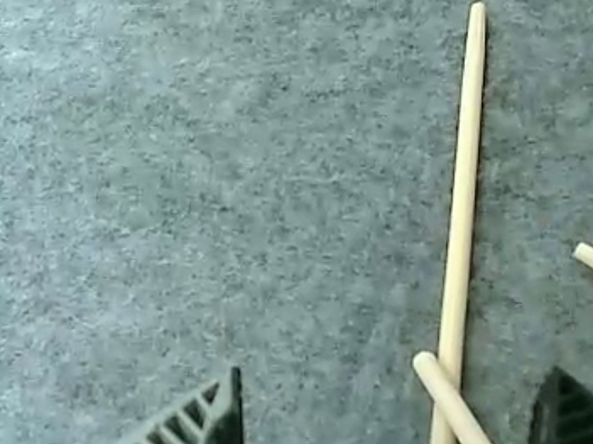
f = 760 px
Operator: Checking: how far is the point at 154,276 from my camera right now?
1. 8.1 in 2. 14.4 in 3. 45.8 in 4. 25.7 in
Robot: 1.
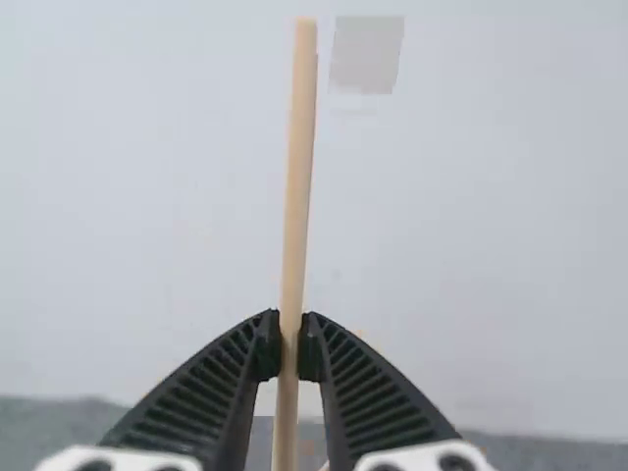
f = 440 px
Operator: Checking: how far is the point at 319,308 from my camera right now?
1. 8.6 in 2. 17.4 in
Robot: 2.
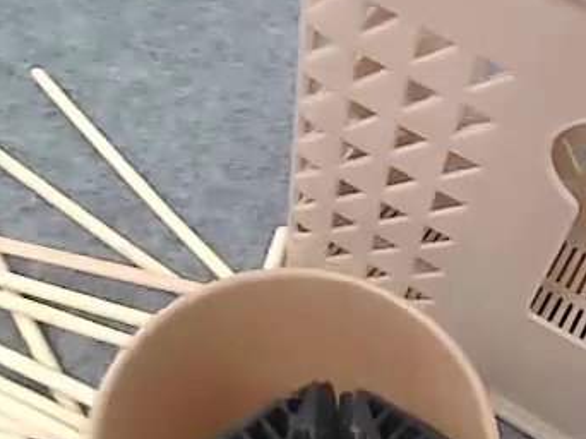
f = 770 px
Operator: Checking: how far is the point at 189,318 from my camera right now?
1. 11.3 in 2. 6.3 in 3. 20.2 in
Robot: 2.
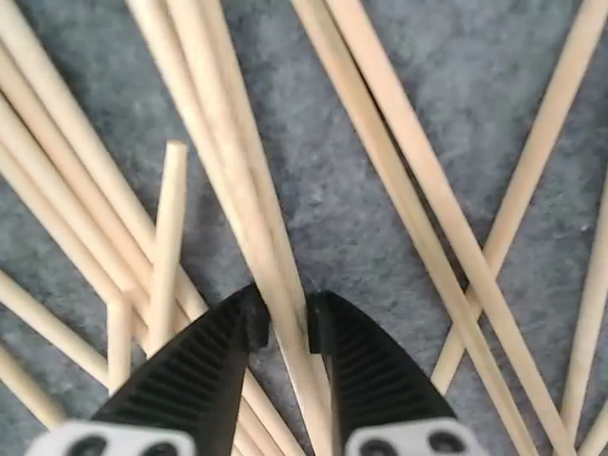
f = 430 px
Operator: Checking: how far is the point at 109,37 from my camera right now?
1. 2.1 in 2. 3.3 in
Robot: 2.
